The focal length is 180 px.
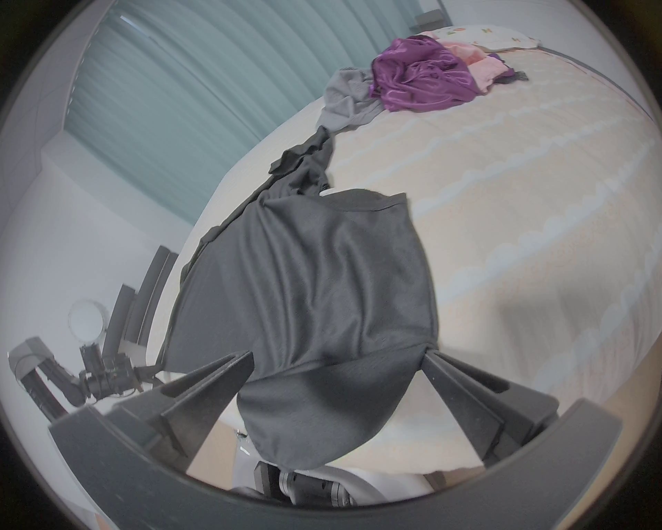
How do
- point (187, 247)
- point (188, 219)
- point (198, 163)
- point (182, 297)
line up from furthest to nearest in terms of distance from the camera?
point (188, 219), point (198, 163), point (187, 247), point (182, 297)

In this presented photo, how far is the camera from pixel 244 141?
1338 mm

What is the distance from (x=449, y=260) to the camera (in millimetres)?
115

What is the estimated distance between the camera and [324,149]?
28.2 cm

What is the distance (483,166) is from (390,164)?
0.105m

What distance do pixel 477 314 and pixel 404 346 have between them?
50 millimetres

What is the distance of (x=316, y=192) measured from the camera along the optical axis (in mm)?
236

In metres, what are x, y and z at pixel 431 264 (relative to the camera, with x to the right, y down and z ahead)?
(0.074, 0.000, 0.122)

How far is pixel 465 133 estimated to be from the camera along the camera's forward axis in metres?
0.151

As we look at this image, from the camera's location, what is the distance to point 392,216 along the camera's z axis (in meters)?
0.156

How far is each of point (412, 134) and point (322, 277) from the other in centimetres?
22.9

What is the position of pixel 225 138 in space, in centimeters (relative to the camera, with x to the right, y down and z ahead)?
(-97.4, -116.6, 129.3)

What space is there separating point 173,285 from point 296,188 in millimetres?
712

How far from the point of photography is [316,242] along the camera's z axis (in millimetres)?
176

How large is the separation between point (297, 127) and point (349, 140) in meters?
0.499

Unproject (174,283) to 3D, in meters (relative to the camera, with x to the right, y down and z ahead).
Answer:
(-0.631, 0.075, 0.579)

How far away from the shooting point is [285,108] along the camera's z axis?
1140 millimetres

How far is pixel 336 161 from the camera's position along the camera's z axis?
10.42 inches

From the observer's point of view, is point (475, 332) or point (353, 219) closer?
point (475, 332)

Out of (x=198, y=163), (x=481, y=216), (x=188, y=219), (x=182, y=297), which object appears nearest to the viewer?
(x=481, y=216)

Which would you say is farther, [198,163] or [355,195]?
[198,163]

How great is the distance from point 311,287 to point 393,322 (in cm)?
7.7

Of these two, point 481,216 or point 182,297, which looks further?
point 182,297
